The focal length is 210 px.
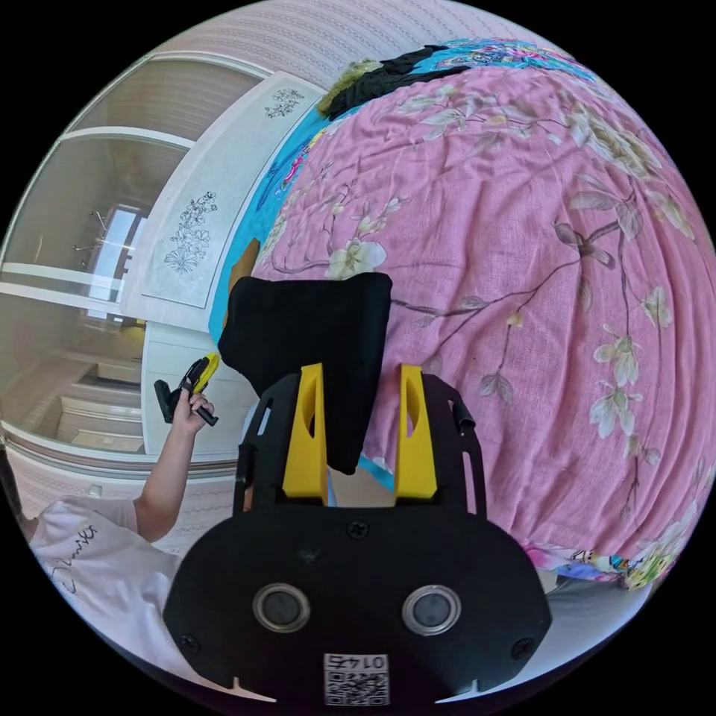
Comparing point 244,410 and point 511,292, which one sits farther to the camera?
point 244,410

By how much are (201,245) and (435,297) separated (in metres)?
1.175

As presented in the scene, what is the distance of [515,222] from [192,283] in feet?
4.045

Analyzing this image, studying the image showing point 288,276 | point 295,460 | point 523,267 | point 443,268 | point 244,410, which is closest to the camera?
point 295,460

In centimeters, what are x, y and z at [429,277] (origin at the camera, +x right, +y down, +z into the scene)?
(7.0, -7.9, 18.0)

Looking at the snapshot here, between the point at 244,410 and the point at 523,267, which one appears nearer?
the point at 523,267

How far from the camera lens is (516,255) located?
0.417 feet

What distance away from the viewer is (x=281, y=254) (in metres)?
0.414

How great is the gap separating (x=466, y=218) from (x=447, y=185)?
0.205ft

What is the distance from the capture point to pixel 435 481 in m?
0.060

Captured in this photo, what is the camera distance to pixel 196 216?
0.712 m

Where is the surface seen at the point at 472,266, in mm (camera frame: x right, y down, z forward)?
(102, -83, 154)

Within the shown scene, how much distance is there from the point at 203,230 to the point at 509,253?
4.063ft

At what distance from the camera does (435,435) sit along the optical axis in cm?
7.5

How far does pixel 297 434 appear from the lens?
0.076 metres

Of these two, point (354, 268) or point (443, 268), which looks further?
point (354, 268)

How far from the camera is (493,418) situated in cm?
13.4

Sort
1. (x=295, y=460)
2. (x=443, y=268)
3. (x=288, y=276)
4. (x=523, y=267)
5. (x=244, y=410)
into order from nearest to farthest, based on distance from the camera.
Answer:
(x=295, y=460), (x=523, y=267), (x=443, y=268), (x=288, y=276), (x=244, y=410)

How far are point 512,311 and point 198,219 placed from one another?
1.279m

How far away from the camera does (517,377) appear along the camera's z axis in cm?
12.4

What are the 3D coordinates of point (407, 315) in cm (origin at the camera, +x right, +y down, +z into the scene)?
(5.0, -4.5, 19.1)

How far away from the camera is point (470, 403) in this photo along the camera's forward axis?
0.149m

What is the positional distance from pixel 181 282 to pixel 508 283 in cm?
124.2
